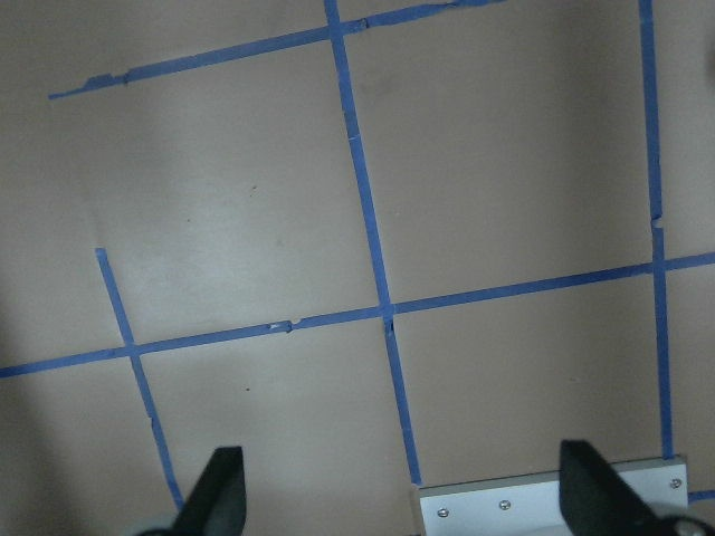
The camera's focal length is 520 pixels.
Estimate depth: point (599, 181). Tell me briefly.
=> About 0.433 m from the camera.
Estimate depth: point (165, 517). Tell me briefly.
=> About 0.542 m from the camera.
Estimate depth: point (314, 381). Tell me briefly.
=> About 0.493 m from the camera.
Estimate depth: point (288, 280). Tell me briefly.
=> About 0.469 m from the camera.
